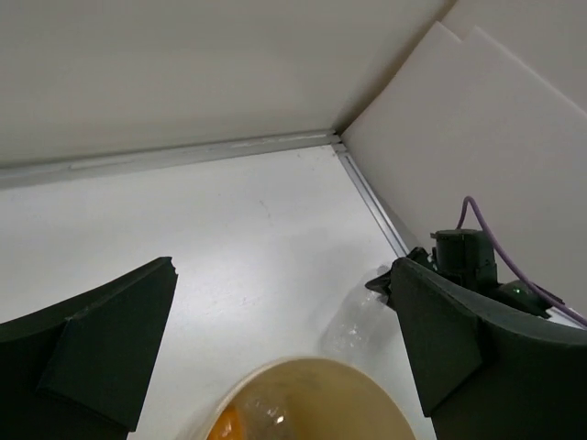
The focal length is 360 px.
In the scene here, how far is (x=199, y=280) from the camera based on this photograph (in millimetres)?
596

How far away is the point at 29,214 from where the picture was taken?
0.54m

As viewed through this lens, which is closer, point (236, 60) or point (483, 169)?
point (236, 60)

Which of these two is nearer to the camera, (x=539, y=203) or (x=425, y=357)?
(x=425, y=357)

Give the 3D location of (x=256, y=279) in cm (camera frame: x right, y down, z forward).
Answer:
(-7.1, 9.6, 64.1)

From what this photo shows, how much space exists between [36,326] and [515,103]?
0.80 m

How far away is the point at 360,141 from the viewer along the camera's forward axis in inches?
37.50

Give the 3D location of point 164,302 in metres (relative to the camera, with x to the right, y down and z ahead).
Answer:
(-0.051, 0.030, 0.139)

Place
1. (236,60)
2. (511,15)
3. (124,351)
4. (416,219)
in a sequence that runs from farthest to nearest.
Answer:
(416,219) → (511,15) → (236,60) → (124,351)

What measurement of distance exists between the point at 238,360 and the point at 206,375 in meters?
0.05

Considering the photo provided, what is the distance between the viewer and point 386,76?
85.9 cm

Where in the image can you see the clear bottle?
[353, 321]

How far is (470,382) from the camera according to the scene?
0.271ft

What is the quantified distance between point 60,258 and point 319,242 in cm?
45.1

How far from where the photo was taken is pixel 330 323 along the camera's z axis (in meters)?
0.66

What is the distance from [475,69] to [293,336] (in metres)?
0.63

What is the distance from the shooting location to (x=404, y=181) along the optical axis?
0.87 metres

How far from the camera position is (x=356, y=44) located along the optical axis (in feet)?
2.32
